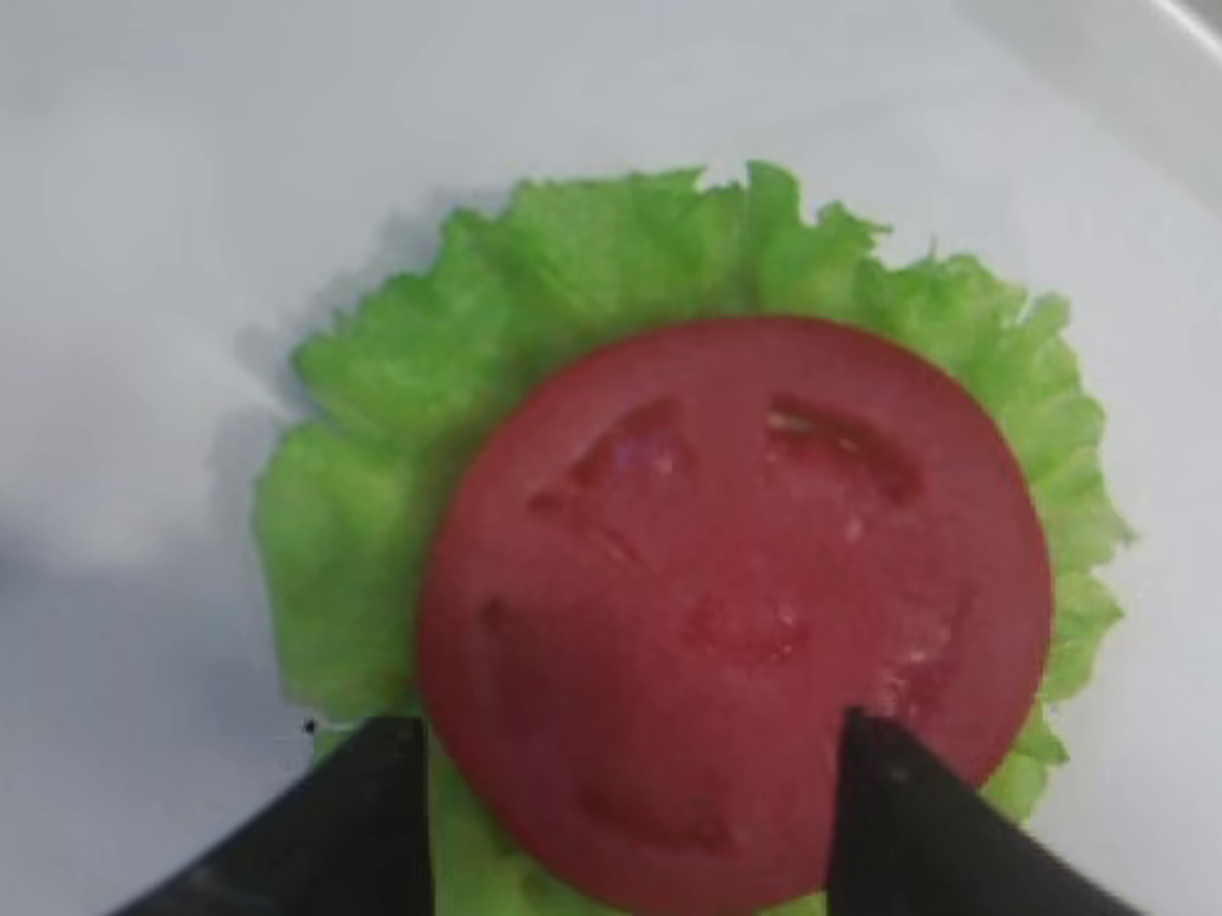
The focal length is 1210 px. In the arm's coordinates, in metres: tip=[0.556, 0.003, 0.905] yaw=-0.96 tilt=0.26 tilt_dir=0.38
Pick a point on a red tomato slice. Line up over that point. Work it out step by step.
Red tomato slice: pixel (740, 528)
Where the gripper would land: (615, 715)
Error right in the picture ≈ 0.016 m
Error up in the picture ≈ 0.024 m
Picture right, in the arm's axes = (cos(yaw), sin(yaw)) = (cos(-0.96), sin(-0.96)) = (0.574, -0.819)
Picture up, in the arm's axes = (-sin(yaw), cos(yaw)) = (0.819, 0.574)
Move = error right · picture right + error up · picture up = 0.016 · (0.574, -0.819) + 0.024 · (0.819, 0.574) = (0.029, 0.001) m
Goal = tip + move = (0.556, 0.003) + (0.029, 0.001) = (0.585, 0.004) m
Distance to move = √(0.029² + 0.001²) = 0.029 m
Lined up to begin with (within 0.02 m)? 0.029 ≥ 0.02, so no
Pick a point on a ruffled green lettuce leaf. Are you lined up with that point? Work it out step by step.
Ruffled green lettuce leaf: pixel (578, 267)
Where the gripper would land: (615, 715)
Error right in the picture ≈ -0.005 m
Error up in the picture ≈ 0.059 m
Picture right, in the arm's axes = (cos(yaw), sin(yaw)) = (cos(-0.96), sin(-0.96)) = (0.574, -0.819)
Picture up, in the arm's axes = (-sin(yaw), cos(yaw)) = (0.819, 0.574)
Move = error right · picture right + error up · picture up = -0.005 · (0.574, -0.819) + 0.059 · (0.819, 0.574) = (0.045, 0.038) m
Goal = tip + move = (0.556, 0.003) + (0.045, 0.038) = (0.601, 0.041) m
Distance to move = √(0.045² + 0.038²) = 0.059 m
Lined up (within 0.02 m)? 0.059 ≥ 0.02, so no
